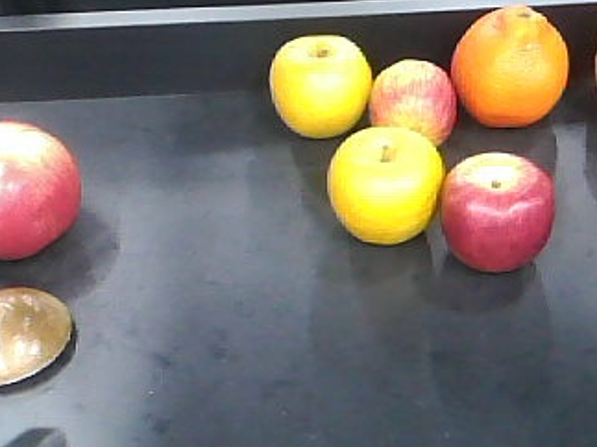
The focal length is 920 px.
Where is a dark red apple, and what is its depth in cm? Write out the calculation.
Location: (496, 194)
Edge pixels: (497, 152), (497, 270)
Span in pixels = 270 - 152 = 118 px
True span ≈ 8.0 cm
Distance = focal length · true span / span in pixels = 920 · 8.0 / 118 = 62.4 cm
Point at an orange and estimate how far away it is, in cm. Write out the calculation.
Location: (509, 69)
Edge pixels: (467, 110), (552, 25)
Span in pixels = √((552 - 467)² + (110 - 25)²) = 120 px
True span ≈ 9.0 cm
Distance = focal length · true span / span in pixels = 920 · 9.0 / 120 = 69.0 cm
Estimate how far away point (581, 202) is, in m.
0.682
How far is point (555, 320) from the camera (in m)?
0.599
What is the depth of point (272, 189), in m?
0.692
